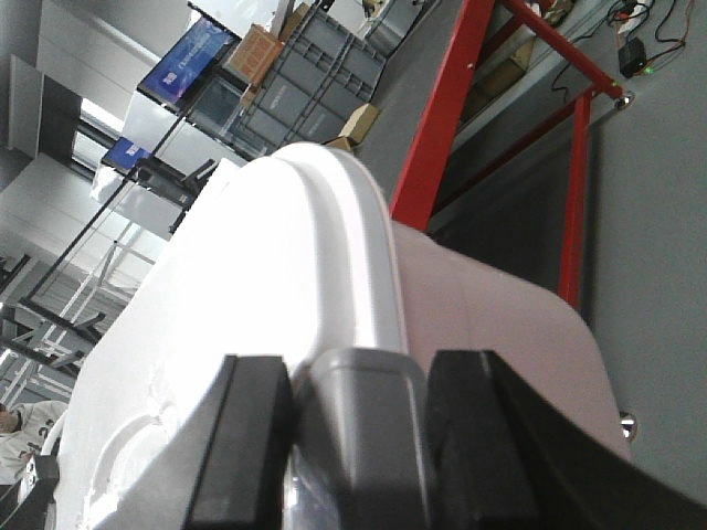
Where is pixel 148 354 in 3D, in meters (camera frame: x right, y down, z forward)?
(-0.090, 0.047, 0.241)

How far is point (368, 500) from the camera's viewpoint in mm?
88

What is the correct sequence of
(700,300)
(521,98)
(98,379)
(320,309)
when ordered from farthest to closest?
(521,98) > (700,300) > (98,379) > (320,309)

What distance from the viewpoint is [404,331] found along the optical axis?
0.135 metres

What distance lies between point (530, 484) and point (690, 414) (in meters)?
1.330

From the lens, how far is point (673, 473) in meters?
1.122

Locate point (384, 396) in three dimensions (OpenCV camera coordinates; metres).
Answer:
(0.006, 0.028, 0.102)

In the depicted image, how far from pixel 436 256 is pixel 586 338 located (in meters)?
0.089

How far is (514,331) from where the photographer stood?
0.618 feet

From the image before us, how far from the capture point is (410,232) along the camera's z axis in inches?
6.89

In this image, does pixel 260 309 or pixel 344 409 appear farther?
pixel 260 309

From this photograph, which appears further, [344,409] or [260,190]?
[260,190]

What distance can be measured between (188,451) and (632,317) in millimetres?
1582

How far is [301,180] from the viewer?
0.165m

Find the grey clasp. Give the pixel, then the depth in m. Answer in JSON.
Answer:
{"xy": [360, 387], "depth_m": 0.102}

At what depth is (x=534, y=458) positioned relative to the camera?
76 millimetres

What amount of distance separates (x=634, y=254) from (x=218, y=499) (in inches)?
68.17

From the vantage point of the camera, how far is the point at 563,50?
2025mm
